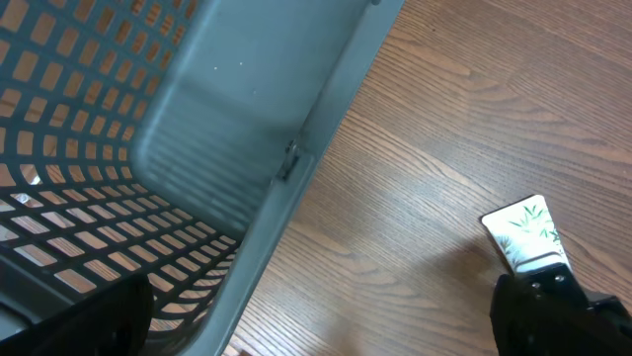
Q: Q: distance between the spot at (x=97, y=139) and the spot at (x=553, y=278)?
A) 52 cm
B) 105 cm
C) 434 cm
D) 214 cm
A: A
Q: Straight-line distance, the spot at (x=242, y=146) to the spot at (x=295, y=218)?
A) 12 cm
B) 7 cm
C) 4 cm
D) 21 cm
A: A
Q: Is it the spot at (x=295, y=218) or the spot at (x=81, y=91) that's closer to the camera?
A) the spot at (x=81, y=91)
B) the spot at (x=295, y=218)
A: A
Q: I want to know how far the spot at (x=489, y=83) is from the camera.
A) 15 cm
B) 25 cm
C) 41 cm
D) 9 cm
A: C
Q: I'd like the distance from the camera to the spot at (x=553, y=278).
A) 29 cm
B) 42 cm
C) 20 cm
A: A
